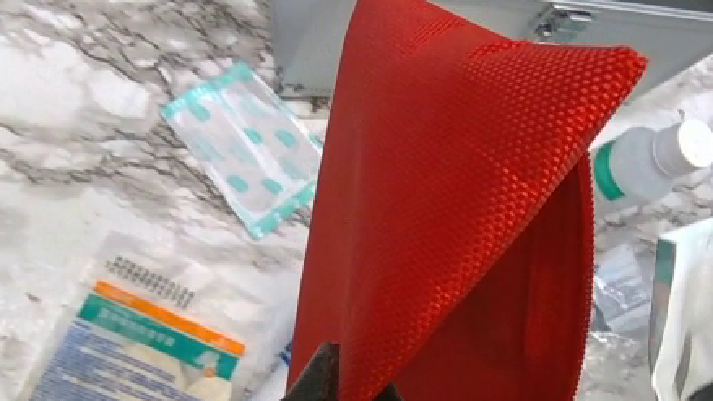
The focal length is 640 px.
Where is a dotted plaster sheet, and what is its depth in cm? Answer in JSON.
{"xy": [246, 148], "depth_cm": 35.7}
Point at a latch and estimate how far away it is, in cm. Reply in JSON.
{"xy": [562, 21], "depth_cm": 31.2}
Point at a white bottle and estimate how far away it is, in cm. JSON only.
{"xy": [652, 159], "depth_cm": 36.1}
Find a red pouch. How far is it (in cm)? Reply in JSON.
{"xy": [457, 205], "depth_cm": 9.6}
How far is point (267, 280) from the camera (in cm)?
35.0
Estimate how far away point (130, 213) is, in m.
0.33
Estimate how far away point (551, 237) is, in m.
0.14
